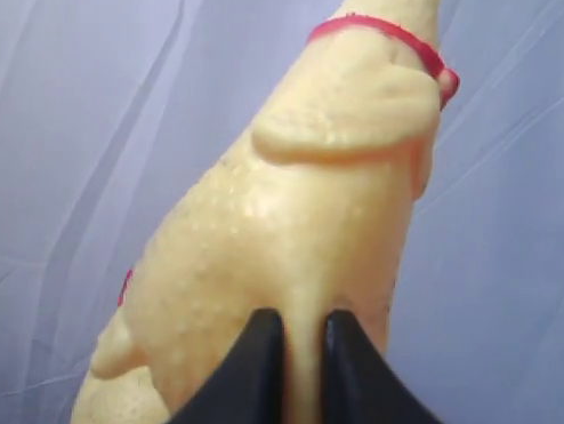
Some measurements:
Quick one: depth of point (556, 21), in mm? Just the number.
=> 602
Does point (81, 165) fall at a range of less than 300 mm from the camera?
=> No
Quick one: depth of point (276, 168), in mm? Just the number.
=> 124
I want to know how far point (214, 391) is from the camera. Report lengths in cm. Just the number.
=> 8.5
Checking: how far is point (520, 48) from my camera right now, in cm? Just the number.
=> 60.2
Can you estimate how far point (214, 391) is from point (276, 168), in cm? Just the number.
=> 5.4
